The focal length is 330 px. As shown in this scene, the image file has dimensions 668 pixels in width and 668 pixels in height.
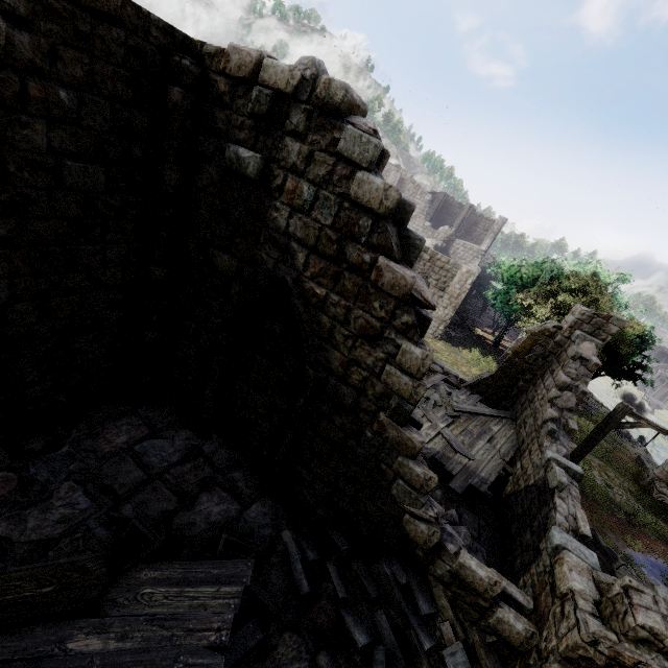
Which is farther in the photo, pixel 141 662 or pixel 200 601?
pixel 200 601

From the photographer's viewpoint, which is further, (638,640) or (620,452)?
(620,452)

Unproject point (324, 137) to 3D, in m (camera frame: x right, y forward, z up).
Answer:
(-0.14, 4.63, 2.73)

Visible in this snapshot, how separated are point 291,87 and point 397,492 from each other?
6.27 m

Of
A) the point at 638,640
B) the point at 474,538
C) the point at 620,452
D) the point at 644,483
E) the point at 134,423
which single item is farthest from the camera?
the point at 620,452

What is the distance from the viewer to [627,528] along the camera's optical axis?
1359 cm

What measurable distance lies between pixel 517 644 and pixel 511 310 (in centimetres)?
3202

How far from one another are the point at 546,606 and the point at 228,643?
15.5ft

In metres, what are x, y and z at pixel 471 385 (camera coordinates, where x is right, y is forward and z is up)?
(5.78, 14.07, -2.18)

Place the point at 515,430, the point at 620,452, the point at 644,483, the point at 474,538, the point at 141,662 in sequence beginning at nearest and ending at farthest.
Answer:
the point at 141,662
the point at 474,538
the point at 515,430
the point at 644,483
the point at 620,452

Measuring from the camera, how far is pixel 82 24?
3.94 metres

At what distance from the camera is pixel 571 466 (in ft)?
26.9

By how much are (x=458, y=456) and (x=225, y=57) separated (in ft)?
35.1

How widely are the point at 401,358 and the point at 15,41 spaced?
5738 mm

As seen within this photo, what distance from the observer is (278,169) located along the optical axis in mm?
5031

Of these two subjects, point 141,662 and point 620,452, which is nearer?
point 141,662

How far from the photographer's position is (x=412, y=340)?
15.8 ft

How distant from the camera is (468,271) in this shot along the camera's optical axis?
24.0 m

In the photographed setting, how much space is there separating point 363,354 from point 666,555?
16.9 metres

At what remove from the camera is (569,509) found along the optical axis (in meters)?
7.12

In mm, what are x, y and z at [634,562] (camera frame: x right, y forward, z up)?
(10283, 11445, -7815)

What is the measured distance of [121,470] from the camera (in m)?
6.13

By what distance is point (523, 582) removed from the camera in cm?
663
